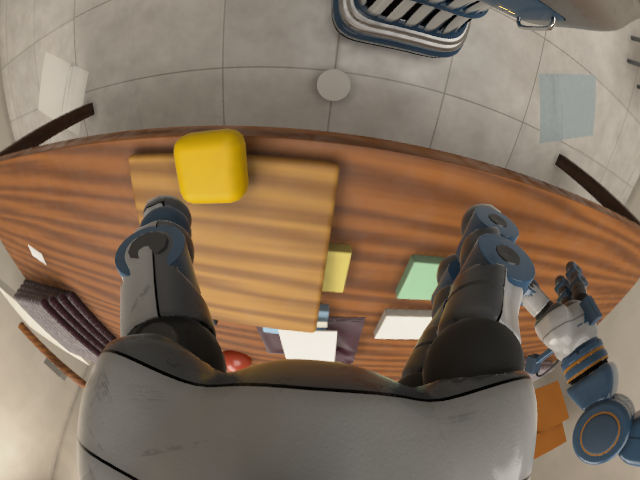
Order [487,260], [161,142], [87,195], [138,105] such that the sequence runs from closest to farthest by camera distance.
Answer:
[487,260], [161,142], [87,195], [138,105]

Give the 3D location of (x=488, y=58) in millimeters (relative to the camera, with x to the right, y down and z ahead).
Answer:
(693, -746, 733)

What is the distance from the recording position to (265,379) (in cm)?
3.4

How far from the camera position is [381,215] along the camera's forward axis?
38.2cm

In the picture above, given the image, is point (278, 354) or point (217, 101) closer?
point (278, 354)

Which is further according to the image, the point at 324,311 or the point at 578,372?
the point at 324,311

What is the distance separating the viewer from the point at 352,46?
0.785m

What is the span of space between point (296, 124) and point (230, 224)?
0.788 meters

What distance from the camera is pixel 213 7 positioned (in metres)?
0.666

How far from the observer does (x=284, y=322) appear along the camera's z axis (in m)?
0.460

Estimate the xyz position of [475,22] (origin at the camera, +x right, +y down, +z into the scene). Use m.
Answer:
(0.613, -0.857, 0.644)

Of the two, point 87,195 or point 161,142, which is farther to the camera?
point 87,195

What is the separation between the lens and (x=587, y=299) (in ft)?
0.577

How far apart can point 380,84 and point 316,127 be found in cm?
31.7

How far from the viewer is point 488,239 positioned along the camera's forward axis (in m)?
0.073

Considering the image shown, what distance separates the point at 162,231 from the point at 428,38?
0.877 metres

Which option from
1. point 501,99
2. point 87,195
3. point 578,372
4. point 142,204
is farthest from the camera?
point 501,99

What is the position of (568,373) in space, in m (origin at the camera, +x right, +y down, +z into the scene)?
(0.269, 0.145, 0.164)

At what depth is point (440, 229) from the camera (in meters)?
0.392

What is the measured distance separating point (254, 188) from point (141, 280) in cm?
28.5

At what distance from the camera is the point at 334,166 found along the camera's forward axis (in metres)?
0.317

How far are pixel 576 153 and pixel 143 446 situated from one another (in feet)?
5.891

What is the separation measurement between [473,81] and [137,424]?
1.235 metres
